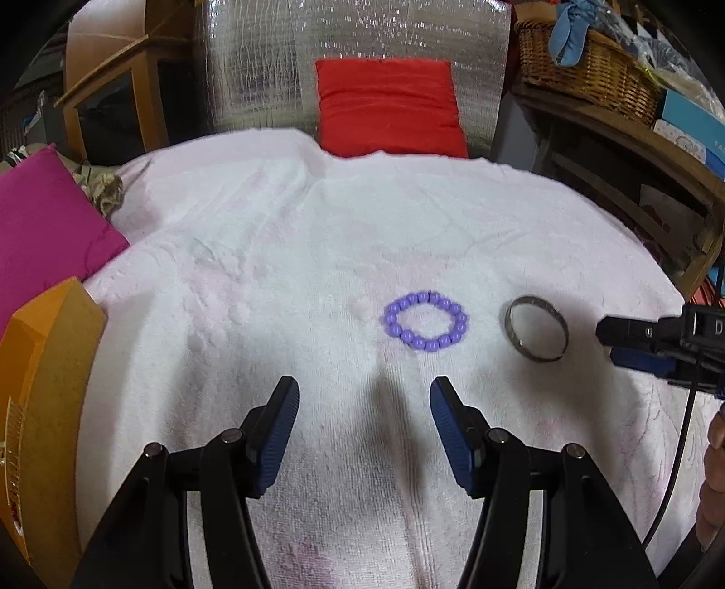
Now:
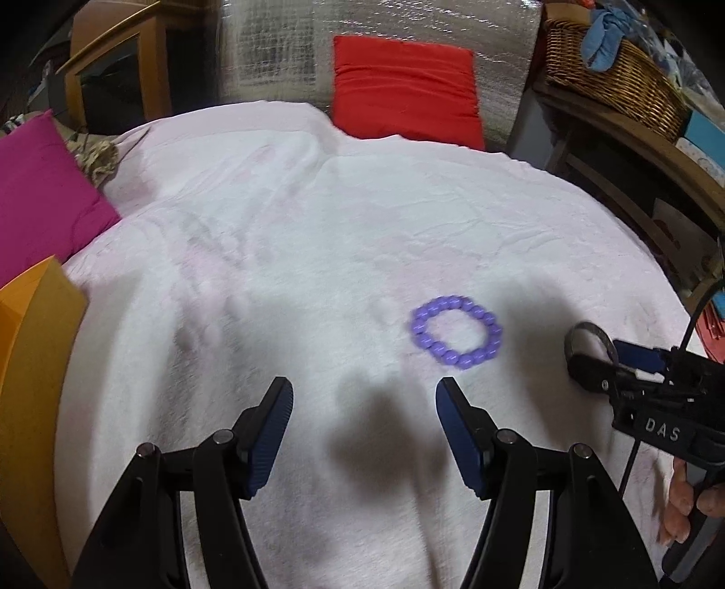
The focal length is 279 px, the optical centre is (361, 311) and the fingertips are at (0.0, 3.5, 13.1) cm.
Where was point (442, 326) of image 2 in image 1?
[411, 317]
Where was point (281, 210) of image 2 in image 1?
[273, 231]
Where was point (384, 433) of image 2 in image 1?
[368, 425]
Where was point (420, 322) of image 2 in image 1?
[391, 315]
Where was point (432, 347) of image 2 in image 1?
[401, 335]
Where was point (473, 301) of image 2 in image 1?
[439, 295]
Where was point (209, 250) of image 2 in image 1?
[213, 269]
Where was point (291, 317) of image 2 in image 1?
[284, 320]
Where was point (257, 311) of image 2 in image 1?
[255, 317]
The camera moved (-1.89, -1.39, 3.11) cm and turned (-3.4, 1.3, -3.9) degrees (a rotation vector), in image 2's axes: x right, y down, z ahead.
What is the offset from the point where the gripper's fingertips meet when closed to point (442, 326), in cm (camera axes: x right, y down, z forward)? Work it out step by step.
Same point in image 1: (411, 317)
Lens distortion: small
Corrected for the turn = (411, 317) rotated by (3.4, -1.3, 3.9) degrees = (405, 304)
Shift in x = 405 − 442 = -37 px
Pixels from centre = 405 − 361 = 44 px
Depth = (focal length × move right − pixels from centre × move ahead) ÷ shift = (279 × (-1.89) − 44 × 3.11) ÷ (-37) = (-527.31 − 136.84) ÷ (-37) = -664.15 ÷ (-37) = 17.9 cm
Right of the camera ≈ 5.4 cm
Down from the camera ≈ 1.0 cm
Offset = (right, down, depth) − fingertips = (5.4, 1.0, 17.9) − (0.0, 3.5, 13.1) = (5.4, -2.5, 4.8) cm
If I closed now, would that point be between the fingertips? no
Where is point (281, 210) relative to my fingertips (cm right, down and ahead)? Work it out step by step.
Same point in image 1: (273, 231)
Lens distortion: small
Corrected for the turn = (273, 231) rotated by (3.4, -1.3, 3.9) degrees = (271, 206)
Shift in x = 271 − 281 = -10 px
Pixels from centre = 271 − 361 = -90 px
Depth = (focal length × move right − pixels from centre × move ahead) ÷ shift = (279 × (-1.89) − (-90) × 3.11) ÷ (-10) = (-527.31 − (-279.9)) ÷ (-10) = -247.41 ÷ (-10) = 24.7 cm
Right of the camera ≈ -7.7 cm
Down from the camera ≈ -9.6 cm
Offset = (right, down, depth) − fingertips = (-7.7, -9.6, 24.7) − (0.0, 3.5, 13.1) = (-7.7, -13.1, 11.6) cm
If I closed now, would that point be between the fingertips? no
